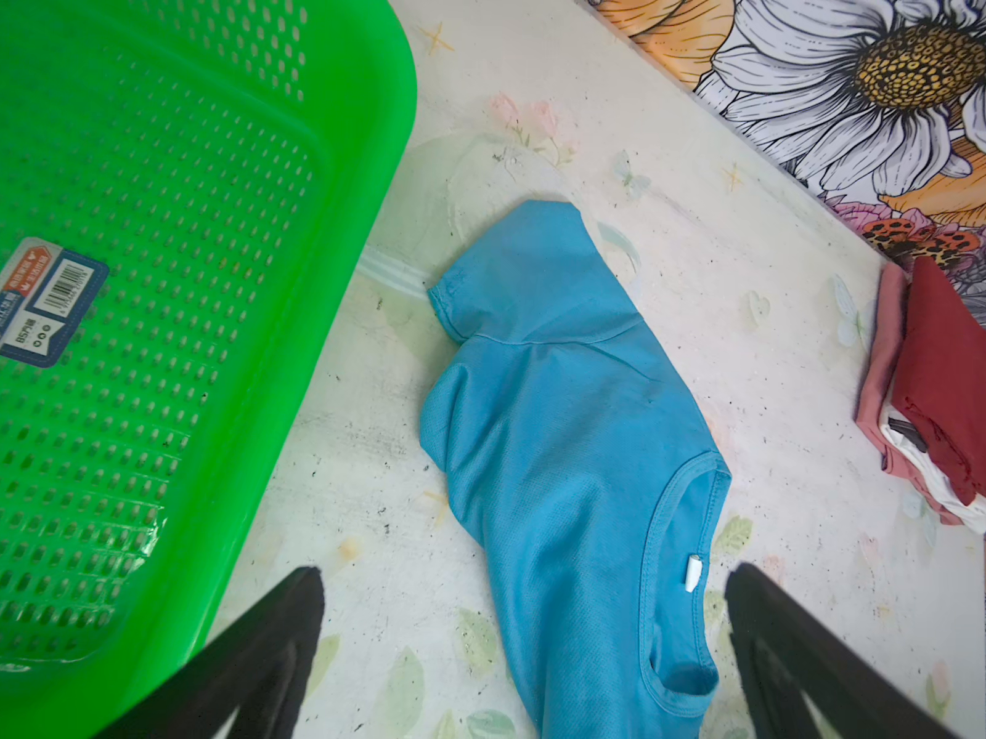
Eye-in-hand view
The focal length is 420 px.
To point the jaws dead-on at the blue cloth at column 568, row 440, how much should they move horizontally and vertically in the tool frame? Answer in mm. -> Right by 32 mm / down by 92 mm
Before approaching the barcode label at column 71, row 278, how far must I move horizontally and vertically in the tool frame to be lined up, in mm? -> Left by 230 mm / up by 26 mm
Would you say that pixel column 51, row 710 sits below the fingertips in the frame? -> Yes
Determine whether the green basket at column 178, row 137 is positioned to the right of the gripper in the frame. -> No
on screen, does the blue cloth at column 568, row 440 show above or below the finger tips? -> Above
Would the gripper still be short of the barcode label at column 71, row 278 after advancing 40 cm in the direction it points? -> No
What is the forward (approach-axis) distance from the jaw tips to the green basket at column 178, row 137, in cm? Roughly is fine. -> 21 cm
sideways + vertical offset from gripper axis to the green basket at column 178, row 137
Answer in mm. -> Left by 196 mm / up by 86 mm
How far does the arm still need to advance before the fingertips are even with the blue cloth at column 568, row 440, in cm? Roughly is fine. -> 17 cm
